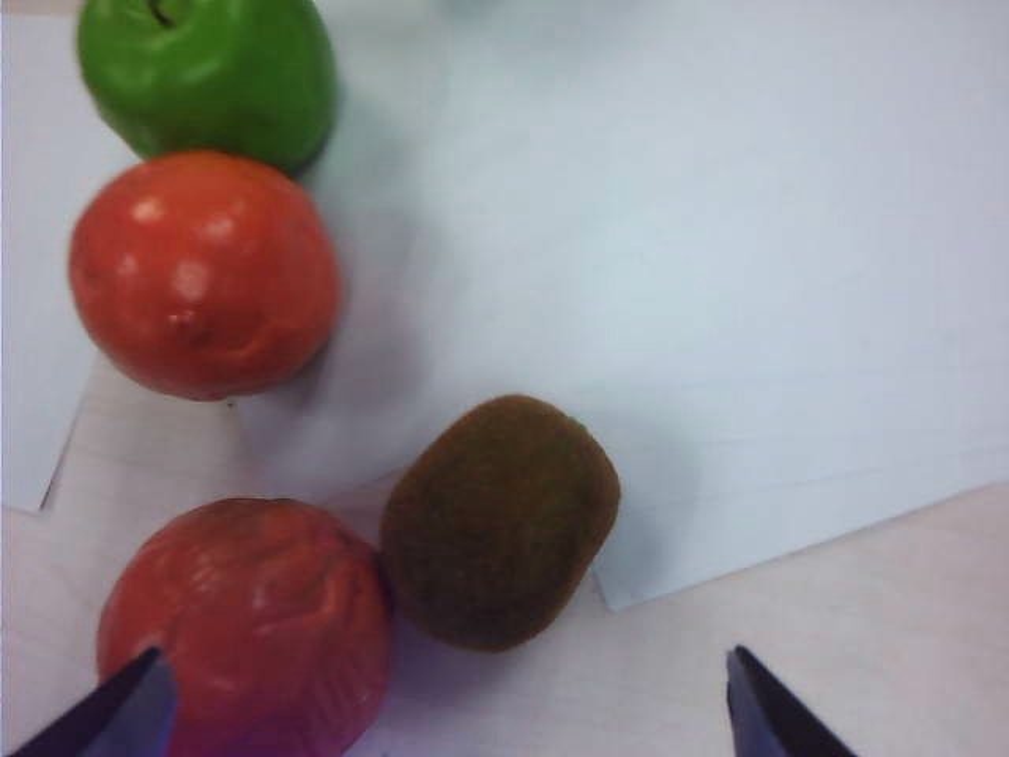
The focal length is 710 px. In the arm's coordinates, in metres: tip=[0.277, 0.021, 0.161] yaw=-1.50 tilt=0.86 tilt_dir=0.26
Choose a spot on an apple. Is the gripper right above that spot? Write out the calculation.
Apple: at (213, 71)
Spot straight below the gripper: (580, 618)
Offset right in the image ≈ -0.099 m
Offset up in the image ≈ 0.155 m
Image right, in the arm's axes = (cos(yaw), sin(yaw)) = (cos(-1.50), sin(-1.50)) = (0.071, -0.997)
Image up, in the arm's axes = (-sin(yaw), cos(yaw)) = (0.997, 0.071)
Move = offset right · image right + offset up · image up = -0.099 · (0.071, -0.997) + 0.155 · (0.997, 0.071) = (0.148, 0.110) m
New position = tip + move = (0.277, 0.021) + (0.148, 0.110) = (0.425, 0.131) m
Distance to move = √(0.148² + 0.110²) = 0.184 m
Lined up (within 0.02 m)? 0.184 ≥ 0.02, so no
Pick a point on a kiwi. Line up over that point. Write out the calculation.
Kiwi: at (500, 521)
Spot straight below the gripper: (580, 618)
Offset right in the image ≈ -0.013 m
Offset up in the image ≈ 0.025 m
Image right, in the arm's axes = (cos(yaw), sin(yaw)) = (cos(-1.50), sin(-1.50)) = (0.071, -0.997)
Image up, in the arm's axes = (-sin(yaw), cos(yaw)) = (0.997, 0.071)
Move = offset right · image right + offset up · image up = -0.013 · (0.071, -0.997) + 0.025 · (0.997, 0.071) = (0.024, 0.015) m
New position = tip + move = (0.277, 0.021) + (0.024, 0.015) = (0.301, 0.036) m
Distance to move = √(0.024² + 0.015²) = 0.028 m
Already lined up (within 0.02 m)? 0.028 ≥ 0.02, so no
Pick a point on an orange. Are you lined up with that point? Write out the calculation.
Orange: at (245, 622)
Spot straight below the gripper: (580, 618)
Offset right in the image ≈ -0.070 m
Offset up in the image ≈ 0.000 m
Image right, in the arm's axes = (cos(yaw), sin(yaw)) = (cos(-1.50), sin(-1.50)) = (0.071, -0.997)
Image up, in the arm's axes = (-sin(yaw), cos(yaw)) = (0.997, 0.071)
Move = offset right · image right + offset up · image up = -0.070 · (0.071, -0.997) + 0.000 · (0.997, 0.071) = (-0.005, 0.070) m
New position = tip + move = (0.277, 0.021) + (-0.005, 0.070) = (0.272, 0.091) m
Distance to move = √((-0.005)² + 0.070²) = 0.070 m
Lined up (within 0.02 m)? 0.070 ≥ 0.02, so no
